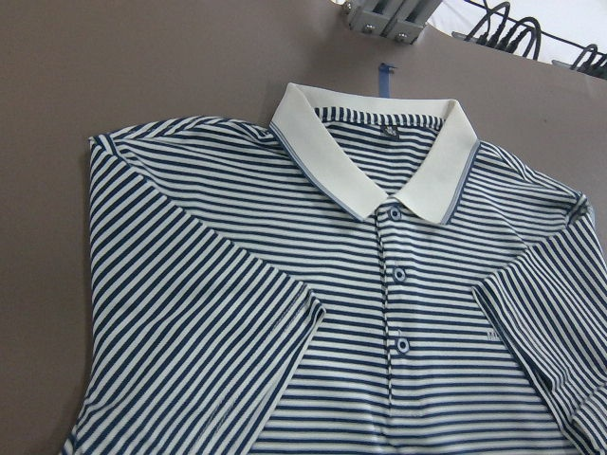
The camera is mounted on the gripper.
Operator: Estimate how far from the lens the surface at (479, 63) is.
Robot: 44.3 centimetres
Operator: Which is farther from the spot the photo was taken from, the surface at (371, 30) or the surface at (249, 192)?
Robot: the surface at (371, 30)
Operator: How far back from the lens is the surface at (384, 407)?
Robot: 28.9 centimetres
